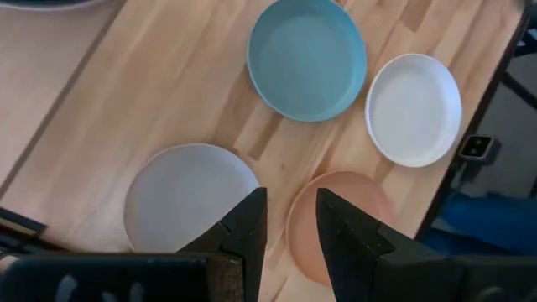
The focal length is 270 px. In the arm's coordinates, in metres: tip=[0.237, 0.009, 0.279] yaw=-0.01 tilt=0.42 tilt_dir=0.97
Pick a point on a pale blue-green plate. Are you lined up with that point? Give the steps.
Pale blue-green plate: at (306, 45)
Going straight down, the gripper lands at: (230, 166)
Offset right in the image ~ 0.117 m
Offset up in the image ~ 0.182 m
Image right, in the arm's axes = (cos(yaw), sin(yaw)) = (cos(-0.01), sin(-0.01)) = (1.000, -0.010)
Image up, in the arm's axes = (-sin(yaw), cos(yaw)) = (0.010, 1.000)
Move = offset right * image right + offset up * image up = 0.117 * (1.000, -0.010) + 0.182 * (0.010, 1.000) = (0.119, 0.181) m
Goal = tip + move = (0.237, 0.009) + (0.119, 0.181) = (0.356, 0.190) m
Distance to move = sqrt(0.119**2 + 0.181**2) = 0.217 m
Lined up (within 0.02 m)? 0.217 >= 0.02, so no
